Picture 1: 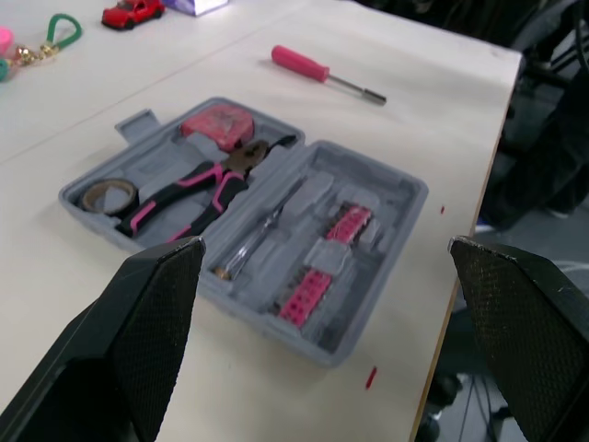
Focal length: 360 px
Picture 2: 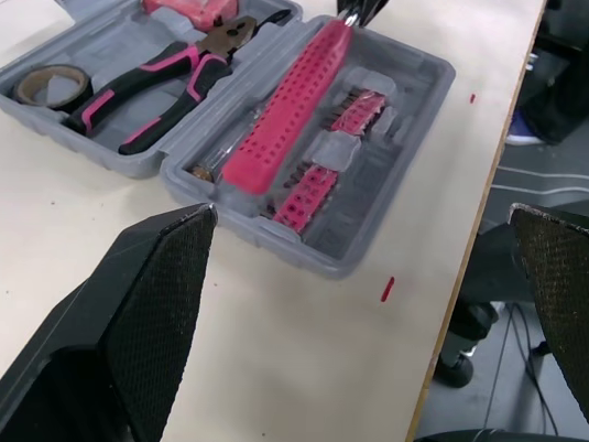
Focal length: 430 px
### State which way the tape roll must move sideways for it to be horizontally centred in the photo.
right

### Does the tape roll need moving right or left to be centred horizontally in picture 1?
right

